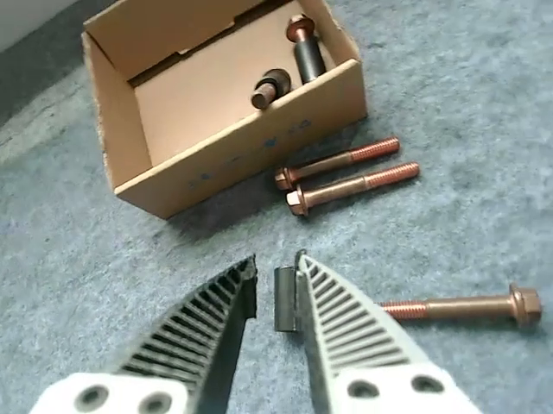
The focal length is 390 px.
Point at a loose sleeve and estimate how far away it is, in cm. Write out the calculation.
Pixel: (283, 299)
Edges: (284, 267), (285, 331)
Size in the image = sqrt((285 - 284)**2 + (331 - 267)**2) = 64 px
Physical size ~ 3.2 cm
Depth = focal length * physical size / size in the image = 390 * 3.2 / 64 = 19.5 cm
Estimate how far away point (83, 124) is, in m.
0.328
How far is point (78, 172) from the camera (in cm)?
31.0
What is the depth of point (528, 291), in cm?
17.2
